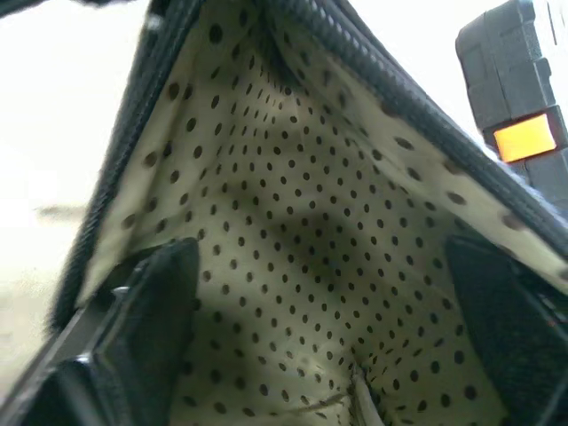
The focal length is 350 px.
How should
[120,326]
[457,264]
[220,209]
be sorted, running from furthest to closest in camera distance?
[220,209] > [457,264] > [120,326]

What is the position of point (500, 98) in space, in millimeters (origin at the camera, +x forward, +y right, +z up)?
(289, 185, 97)

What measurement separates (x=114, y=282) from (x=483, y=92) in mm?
334

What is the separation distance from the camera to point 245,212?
126 millimetres

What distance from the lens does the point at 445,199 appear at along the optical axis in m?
0.071

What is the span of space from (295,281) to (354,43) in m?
0.099

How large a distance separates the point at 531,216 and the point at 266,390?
0.095 meters

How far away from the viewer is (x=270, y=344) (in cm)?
12.5

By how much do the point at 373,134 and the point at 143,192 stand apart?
48 mm

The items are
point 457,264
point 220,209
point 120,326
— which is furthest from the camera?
point 220,209

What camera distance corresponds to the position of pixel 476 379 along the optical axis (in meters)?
0.080

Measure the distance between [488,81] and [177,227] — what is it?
31.1cm

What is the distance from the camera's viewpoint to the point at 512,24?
275 millimetres

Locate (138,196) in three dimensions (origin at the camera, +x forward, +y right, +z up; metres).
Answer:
(0.064, -0.026, 0.003)

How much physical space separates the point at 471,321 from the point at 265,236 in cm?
7.3

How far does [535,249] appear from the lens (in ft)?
0.191

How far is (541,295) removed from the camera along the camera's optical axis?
6.2 cm

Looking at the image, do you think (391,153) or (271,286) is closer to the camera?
(391,153)

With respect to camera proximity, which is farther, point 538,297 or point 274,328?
point 274,328

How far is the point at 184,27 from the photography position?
0.177 ft

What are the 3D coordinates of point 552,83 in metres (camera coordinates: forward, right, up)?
(0.267, 0.212, 0.101)

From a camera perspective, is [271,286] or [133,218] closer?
[133,218]

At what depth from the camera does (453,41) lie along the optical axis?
318 millimetres
